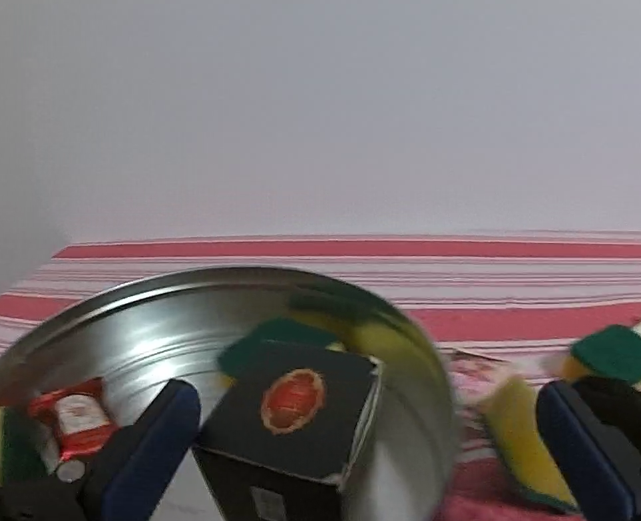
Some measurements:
Can you tell how much farther the camera is from the round metal tin at pixel (46,346) than from the red packet at pixel (76,416)?
1: 27.7 centimetres
2: 3.5 centimetres
3: 7.0 centimetres
4: 13.9 centimetres
2
From the round metal tin at pixel (46,346), how far is the red packet at pixel (76,416)?
1: 3.3 centimetres
2: 1.7 centimetres
3: 6.6 centimetres
4: 0.8 centimetres
3
How long would a straight line from the surface at (252,517) to the red emblem at pixel (294,400) be?
1: 1.1 centimetres
2: 4.7 centimetres
3: 2.3 centimetres
4: 9.4 centimetres
2
Give the depth of the red emblem at pixel (294,400) relative to the camera.
1: 12.0 centimetres
2: 8.1 centimetres
1
What distance separates the surface at (471,116) from the camera?
1: 48.9 centimetres
2: 31.0 centimetres
1
